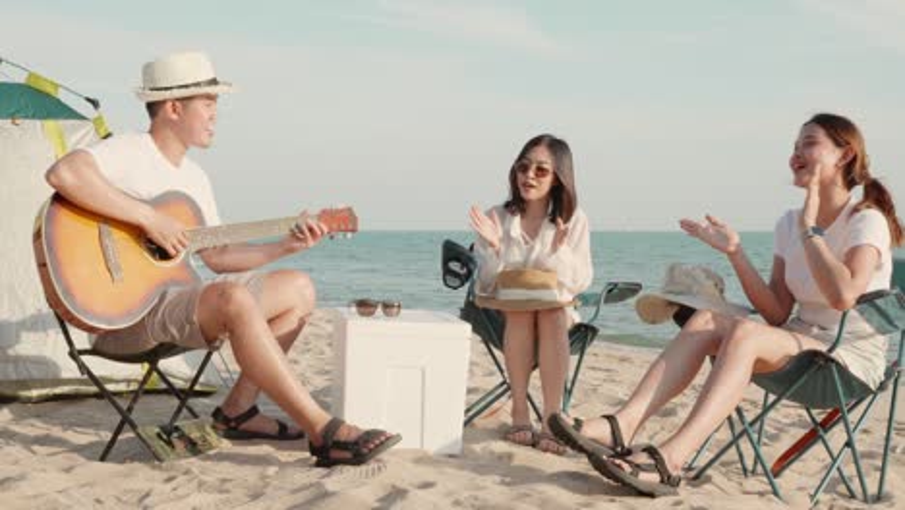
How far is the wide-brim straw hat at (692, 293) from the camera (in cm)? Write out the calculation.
Endpoints: (639, 318), (749, 309)
Actual size: about 36.3 cm
Size in the image = sqrt((749 - 639)^2 + (318 - 309)^2) = 110 px
Focal length: about 1120 px
Distance = focal length * actual size / size in the image = 1120 * 36.3 / 110 = 369.6 cm
